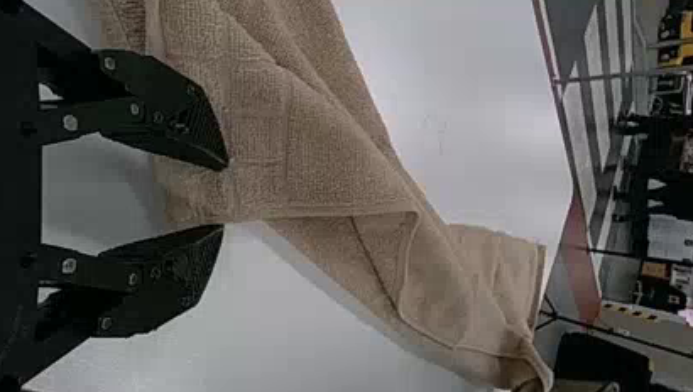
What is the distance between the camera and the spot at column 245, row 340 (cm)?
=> 23.2
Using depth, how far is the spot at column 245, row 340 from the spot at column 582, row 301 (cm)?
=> 586.8
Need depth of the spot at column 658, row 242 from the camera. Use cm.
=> 751.3
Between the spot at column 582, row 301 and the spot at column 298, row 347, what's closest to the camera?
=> spot at column 298, row 347
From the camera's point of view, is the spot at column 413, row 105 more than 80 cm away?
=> nope
